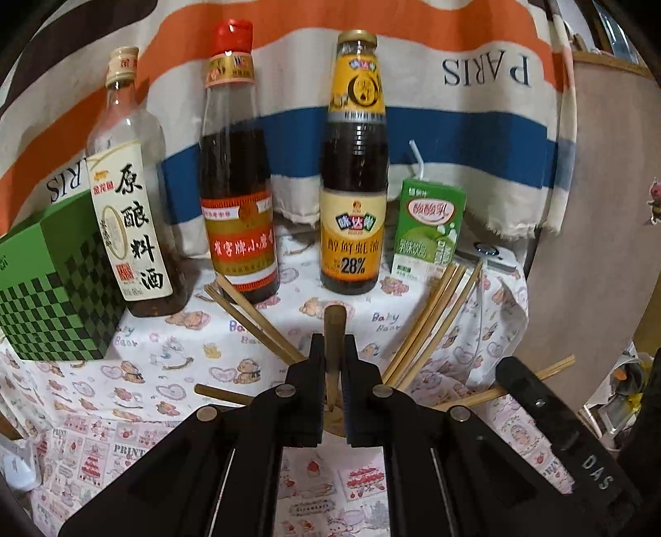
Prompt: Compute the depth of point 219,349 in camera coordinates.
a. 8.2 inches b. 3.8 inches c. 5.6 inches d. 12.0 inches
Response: a.

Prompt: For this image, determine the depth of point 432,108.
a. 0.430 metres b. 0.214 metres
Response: b.

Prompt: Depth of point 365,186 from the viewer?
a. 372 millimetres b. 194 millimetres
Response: b.

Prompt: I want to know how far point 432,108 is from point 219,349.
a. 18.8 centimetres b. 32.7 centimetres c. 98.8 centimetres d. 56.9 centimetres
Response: b.

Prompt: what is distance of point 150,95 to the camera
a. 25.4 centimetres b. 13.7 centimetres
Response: b.

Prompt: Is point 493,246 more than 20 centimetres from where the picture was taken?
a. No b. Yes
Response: b.

